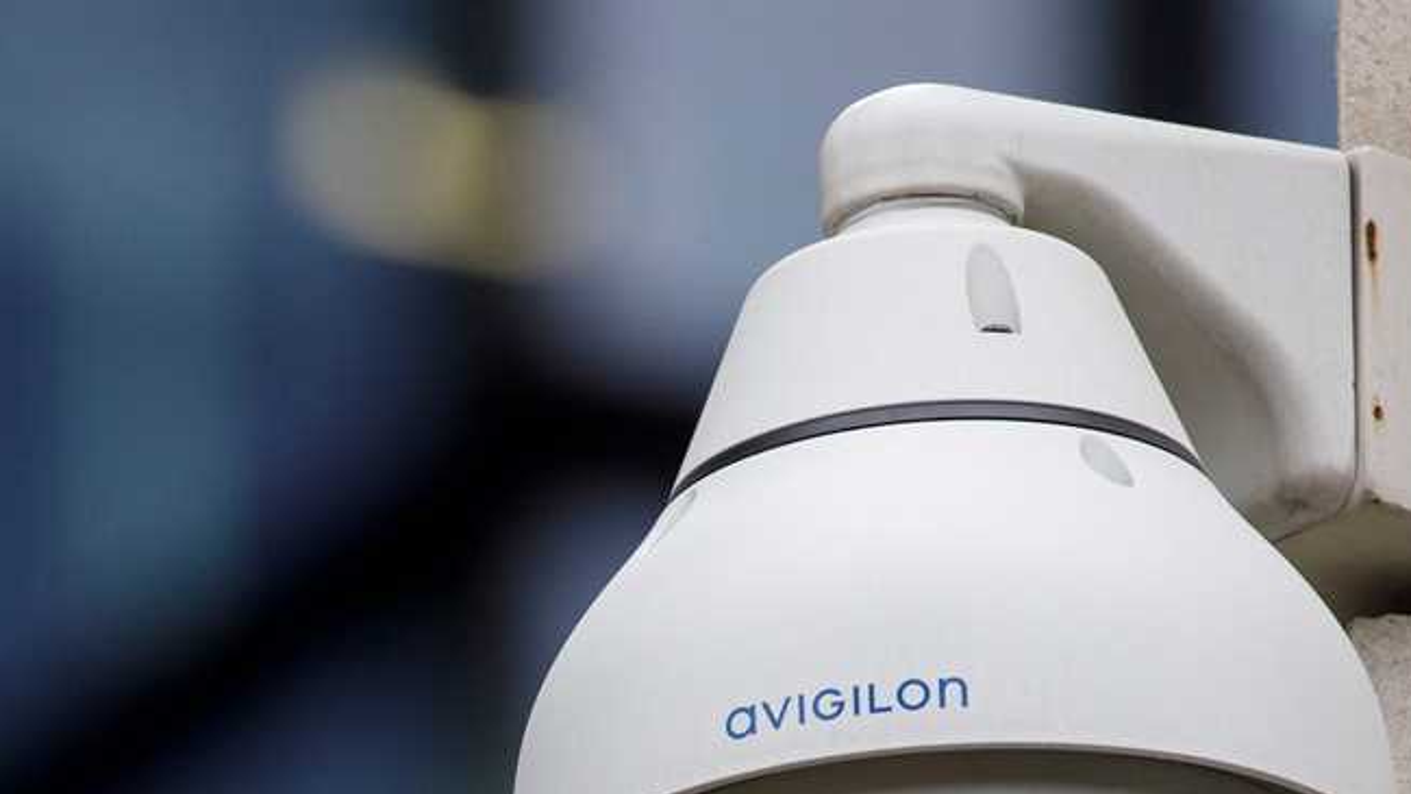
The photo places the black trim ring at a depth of 1.40m.
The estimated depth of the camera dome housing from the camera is 1.33m.
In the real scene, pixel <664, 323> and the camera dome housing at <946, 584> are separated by 0.65m, point to point.
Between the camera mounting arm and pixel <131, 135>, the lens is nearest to the camera mounting arm.
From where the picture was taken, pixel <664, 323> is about 1.96m away.
